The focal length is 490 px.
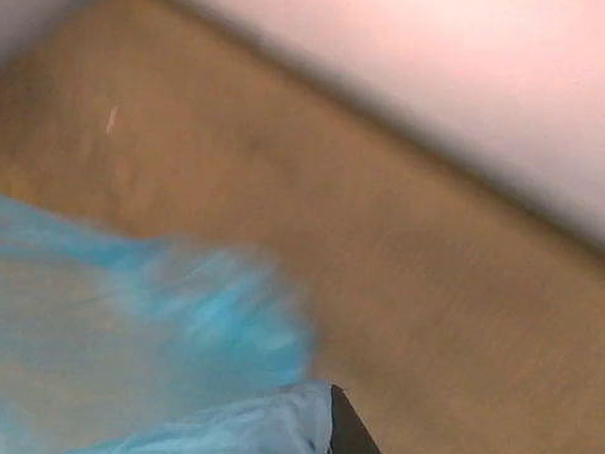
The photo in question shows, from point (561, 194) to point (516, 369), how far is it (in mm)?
160

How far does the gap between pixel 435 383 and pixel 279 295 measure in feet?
0.452

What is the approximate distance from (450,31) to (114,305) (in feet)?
1.140

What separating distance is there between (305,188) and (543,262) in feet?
0.680

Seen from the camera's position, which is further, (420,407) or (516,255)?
(516,255)

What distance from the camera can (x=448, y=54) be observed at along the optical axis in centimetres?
39.0

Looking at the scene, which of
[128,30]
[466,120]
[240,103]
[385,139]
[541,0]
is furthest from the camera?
[128,30]

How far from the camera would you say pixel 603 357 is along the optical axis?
335mm

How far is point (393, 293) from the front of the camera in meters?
0.384

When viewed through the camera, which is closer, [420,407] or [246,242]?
[420,407]

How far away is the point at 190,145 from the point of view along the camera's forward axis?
499 mm

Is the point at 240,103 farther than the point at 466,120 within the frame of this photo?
Yes

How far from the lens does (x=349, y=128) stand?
0.475m

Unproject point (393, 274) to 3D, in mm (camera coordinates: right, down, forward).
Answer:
(73, 38, 392)

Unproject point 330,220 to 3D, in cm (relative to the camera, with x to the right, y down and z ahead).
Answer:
(2.5, -0.5, 42.7)

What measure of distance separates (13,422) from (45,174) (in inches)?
10.59

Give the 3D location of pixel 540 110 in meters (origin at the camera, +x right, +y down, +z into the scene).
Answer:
(0.176, -0.086, 0.360)

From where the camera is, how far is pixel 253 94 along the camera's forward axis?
1.705 feet

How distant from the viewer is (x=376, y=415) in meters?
0.341

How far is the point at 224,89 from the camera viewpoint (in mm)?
532

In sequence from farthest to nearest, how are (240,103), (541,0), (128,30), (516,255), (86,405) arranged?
(128,30)
(240,103)
(516,255)
(86,405)
(541,0)

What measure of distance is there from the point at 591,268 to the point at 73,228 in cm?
45.4

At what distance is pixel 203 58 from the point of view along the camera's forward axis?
0.562 m
